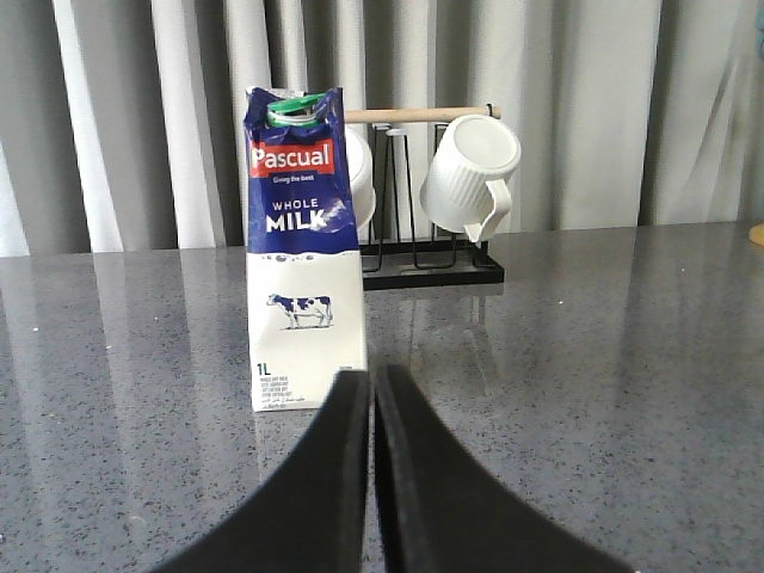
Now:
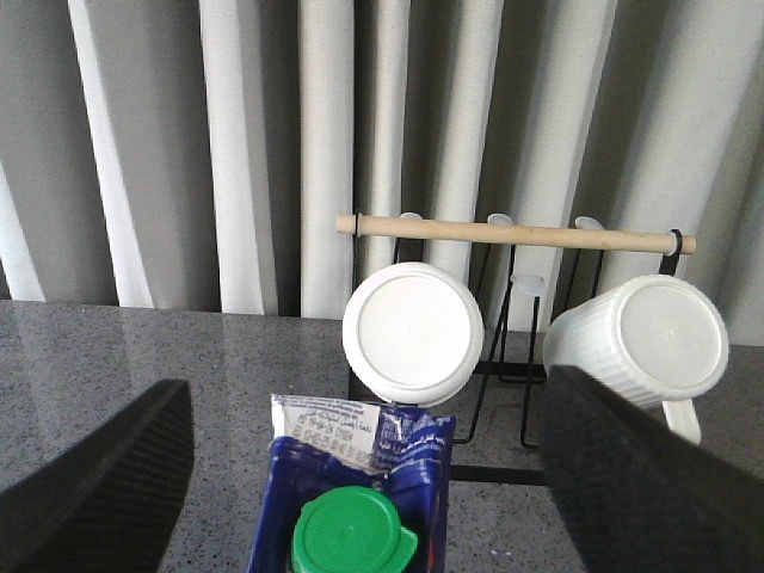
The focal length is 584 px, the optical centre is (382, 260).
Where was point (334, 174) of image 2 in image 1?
hidden
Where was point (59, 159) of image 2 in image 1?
[40, 133]
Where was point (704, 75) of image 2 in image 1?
[494, 19]
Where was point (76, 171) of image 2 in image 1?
[54, 143]
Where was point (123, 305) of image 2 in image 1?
[98, 251]
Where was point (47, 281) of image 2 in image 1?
[31, 236]
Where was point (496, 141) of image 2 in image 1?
[371, 85]
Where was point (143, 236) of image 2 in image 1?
[113, 185]
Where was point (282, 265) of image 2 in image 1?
[225, 203]
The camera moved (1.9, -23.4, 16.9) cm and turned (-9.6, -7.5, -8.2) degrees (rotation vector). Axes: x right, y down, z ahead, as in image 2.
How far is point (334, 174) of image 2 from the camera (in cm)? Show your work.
Match in image 1: hidden, so can't triangulate
Depth by eye ≈ 53.5 cm
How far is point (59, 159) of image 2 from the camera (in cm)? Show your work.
Match in image 1: (40, 133)
Lens distortion: small
Without the rotation = (40, 133) rotated by (9.6, 7.5, 8.2) degrees = (148, -5)
Shift in y = -5 - 159 = -164 px
Pixels from centre = -5 - 260 = -265 px
Depth = (focal length · move down - pixels from centre · move ahead) / shift = (584 · (-23.4) - (-265) · 16.9) / (-164) = (-13665.6 - (-4478.5)) / (-164) = -9187.1 / (-164) = 56.0 cm
